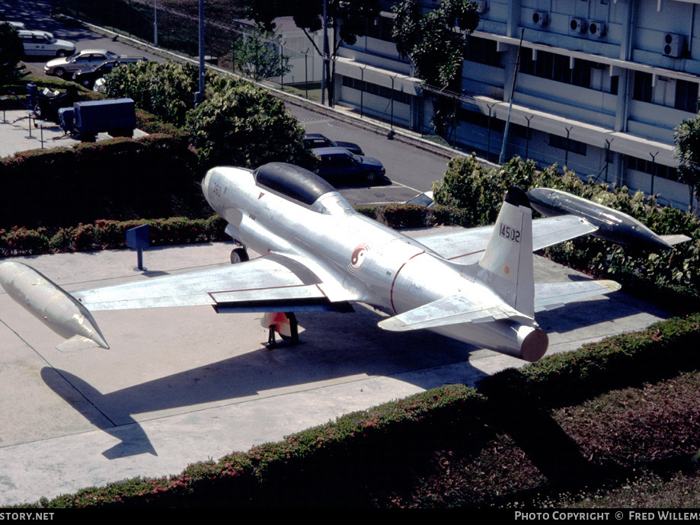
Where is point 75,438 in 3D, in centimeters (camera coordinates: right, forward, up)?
(-633, 1855, -405)

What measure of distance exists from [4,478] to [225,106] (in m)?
22.7

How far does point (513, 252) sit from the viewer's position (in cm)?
1914

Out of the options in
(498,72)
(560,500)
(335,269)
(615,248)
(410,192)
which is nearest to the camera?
(560,500)

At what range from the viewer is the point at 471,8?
55.2 m

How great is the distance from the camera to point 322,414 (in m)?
20.2

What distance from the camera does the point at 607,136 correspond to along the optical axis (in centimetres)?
4896

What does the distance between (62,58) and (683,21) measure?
147ft

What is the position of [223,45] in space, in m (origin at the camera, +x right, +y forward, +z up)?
(-12.43, 79.35, 21.33)

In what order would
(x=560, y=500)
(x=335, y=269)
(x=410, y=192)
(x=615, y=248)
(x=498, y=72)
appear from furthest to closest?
(x=498, y=72) → (x=410, y=192) → (x=615, y=248) → (x=335, y=269) → (x=560, y=500)

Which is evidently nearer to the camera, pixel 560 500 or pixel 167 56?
pixel 560 500

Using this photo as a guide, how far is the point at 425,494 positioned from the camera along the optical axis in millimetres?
18231

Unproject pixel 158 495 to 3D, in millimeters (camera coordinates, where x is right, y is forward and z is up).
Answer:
(-3718, 15693, -4533)

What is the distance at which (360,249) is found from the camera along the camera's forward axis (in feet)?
75.3

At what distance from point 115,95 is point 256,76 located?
21.7m

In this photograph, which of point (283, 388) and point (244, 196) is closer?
point (283, 388)

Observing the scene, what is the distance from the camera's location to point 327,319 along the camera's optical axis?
26.2m

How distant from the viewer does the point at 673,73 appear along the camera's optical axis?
4507cm

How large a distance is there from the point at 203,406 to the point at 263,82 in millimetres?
53727

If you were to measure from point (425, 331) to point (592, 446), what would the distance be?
22.4ft

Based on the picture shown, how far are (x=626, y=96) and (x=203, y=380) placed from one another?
36.5 m

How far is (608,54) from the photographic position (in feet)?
162
